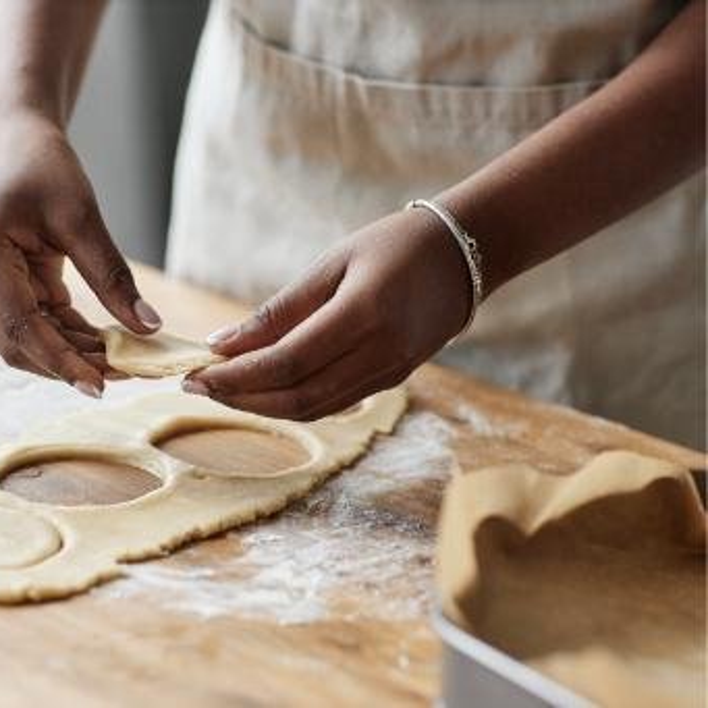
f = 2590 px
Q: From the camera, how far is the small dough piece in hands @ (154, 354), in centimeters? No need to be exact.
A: ~112 cm
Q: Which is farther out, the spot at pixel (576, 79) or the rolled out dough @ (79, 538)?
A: The spot at pixel (576, 79)
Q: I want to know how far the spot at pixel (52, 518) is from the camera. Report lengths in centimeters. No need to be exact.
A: ~106 cm
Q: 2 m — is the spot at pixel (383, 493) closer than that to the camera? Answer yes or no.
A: Yes
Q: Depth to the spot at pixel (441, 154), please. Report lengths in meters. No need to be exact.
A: ~1.28 m
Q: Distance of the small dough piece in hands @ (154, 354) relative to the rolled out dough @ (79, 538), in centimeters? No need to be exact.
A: ~11 cm
